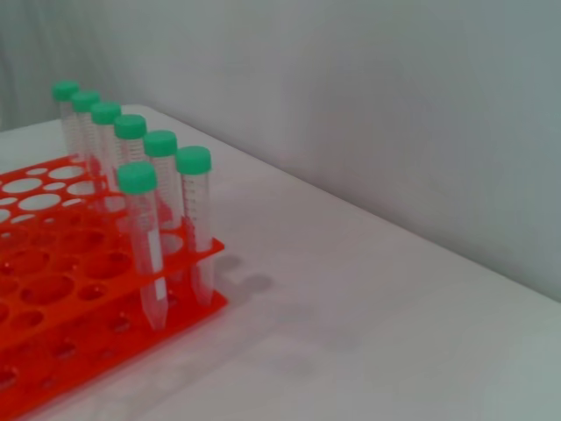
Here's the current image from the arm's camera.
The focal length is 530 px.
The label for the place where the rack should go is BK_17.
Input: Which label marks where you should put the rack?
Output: BK_17
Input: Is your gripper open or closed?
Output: Can't tell; the gripper isn't in view.
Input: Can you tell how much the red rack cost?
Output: No, the photo can't show its price.
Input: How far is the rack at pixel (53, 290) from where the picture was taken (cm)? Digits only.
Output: 33.0
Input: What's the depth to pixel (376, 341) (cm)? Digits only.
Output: 36.8
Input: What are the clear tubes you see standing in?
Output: The clear tubes are standing in a red rack.
